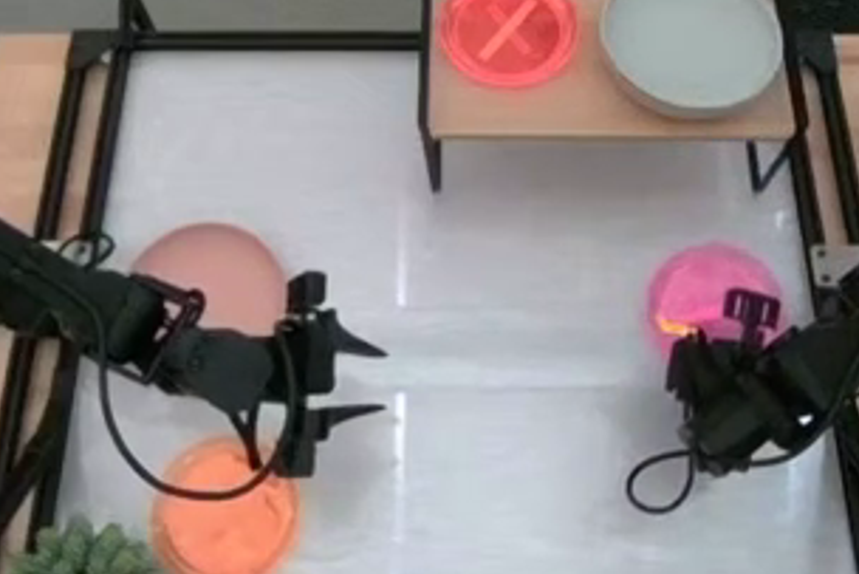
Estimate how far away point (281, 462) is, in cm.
78.0
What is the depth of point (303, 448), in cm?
77.7
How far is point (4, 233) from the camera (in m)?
0.699
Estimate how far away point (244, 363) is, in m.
0.699
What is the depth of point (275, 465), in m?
0.790
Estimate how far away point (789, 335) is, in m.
0.769
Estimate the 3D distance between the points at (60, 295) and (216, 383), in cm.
14.8
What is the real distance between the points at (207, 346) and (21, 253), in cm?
16.6
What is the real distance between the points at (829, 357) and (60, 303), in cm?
62.4
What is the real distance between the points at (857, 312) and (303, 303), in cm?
47.0
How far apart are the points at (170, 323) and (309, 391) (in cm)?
12.6
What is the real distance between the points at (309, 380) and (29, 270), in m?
0.237
